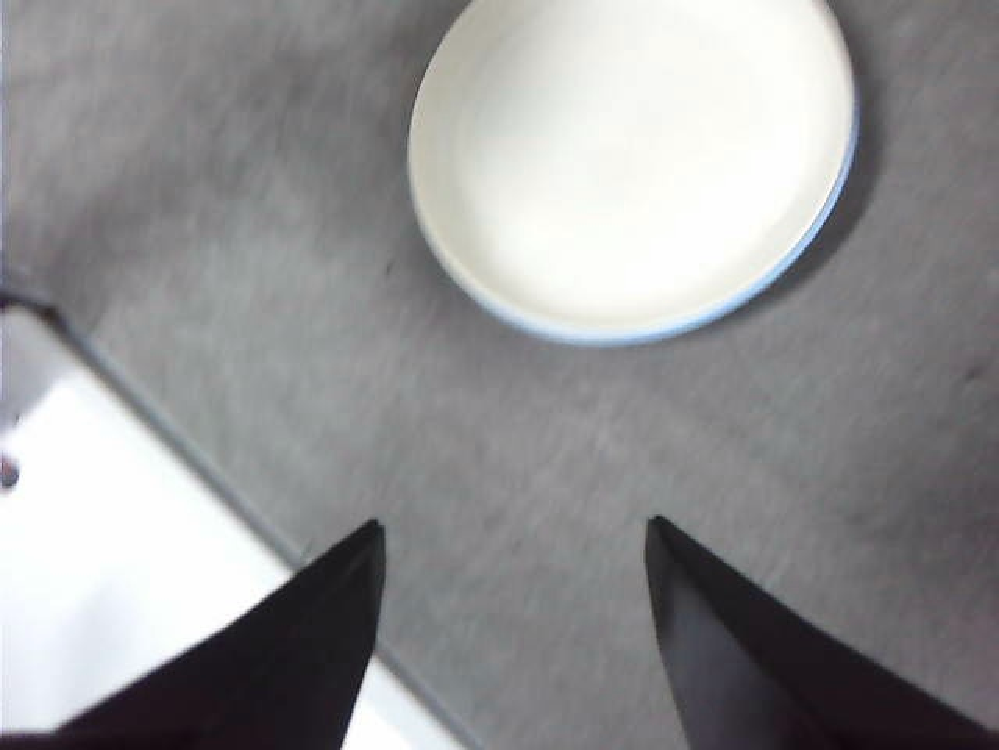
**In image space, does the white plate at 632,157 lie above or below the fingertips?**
above

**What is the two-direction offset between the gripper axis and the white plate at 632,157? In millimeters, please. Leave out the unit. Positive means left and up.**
[-59, 46]

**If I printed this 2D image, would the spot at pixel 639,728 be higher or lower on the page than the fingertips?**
lower

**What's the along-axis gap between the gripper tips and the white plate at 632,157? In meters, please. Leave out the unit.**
0.254

